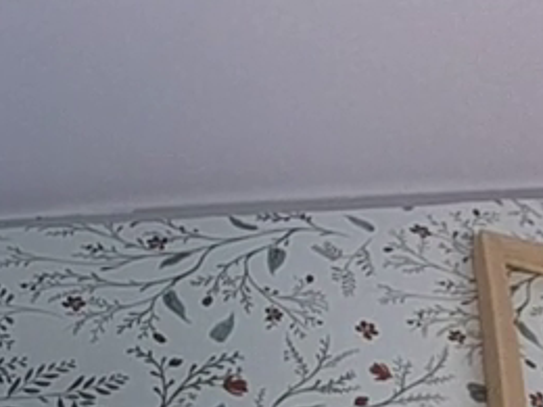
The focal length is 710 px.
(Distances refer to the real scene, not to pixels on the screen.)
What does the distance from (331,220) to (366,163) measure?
68mm

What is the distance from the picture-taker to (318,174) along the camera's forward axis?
63.3 cm

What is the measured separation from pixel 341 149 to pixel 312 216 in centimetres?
6.5

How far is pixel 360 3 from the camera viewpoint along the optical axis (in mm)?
543

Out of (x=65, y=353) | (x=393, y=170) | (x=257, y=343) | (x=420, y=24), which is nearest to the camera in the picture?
(x=65, y=353)

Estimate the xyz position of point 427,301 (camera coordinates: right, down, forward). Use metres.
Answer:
(0.125, 0.076, 0.557)

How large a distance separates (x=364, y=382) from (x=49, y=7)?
1.102ft

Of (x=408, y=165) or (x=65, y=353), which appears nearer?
(x=65, y=353)

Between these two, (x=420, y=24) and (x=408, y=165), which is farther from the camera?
(x=408, y=165)

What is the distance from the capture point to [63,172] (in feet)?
1.78

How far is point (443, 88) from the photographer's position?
623mm

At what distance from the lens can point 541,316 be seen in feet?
1.87

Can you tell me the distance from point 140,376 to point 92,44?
0.770ft

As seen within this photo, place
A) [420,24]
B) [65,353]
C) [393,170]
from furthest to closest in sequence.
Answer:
[393,170] → [420,24] → [65,353]

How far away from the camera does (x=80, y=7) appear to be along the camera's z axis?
467mm

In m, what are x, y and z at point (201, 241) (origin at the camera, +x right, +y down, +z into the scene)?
(-0.055, 0.030, 0.560)

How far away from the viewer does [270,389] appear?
45.5cm

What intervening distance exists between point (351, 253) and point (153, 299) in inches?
6.93

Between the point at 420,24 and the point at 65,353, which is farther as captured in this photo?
the point at 420,24

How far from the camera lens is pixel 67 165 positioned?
1.775 ft

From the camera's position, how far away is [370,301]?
1.779 feet

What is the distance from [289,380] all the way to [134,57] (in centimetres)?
25.4

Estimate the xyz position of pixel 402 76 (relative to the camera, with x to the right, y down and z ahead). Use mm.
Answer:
(113, -108, 600)
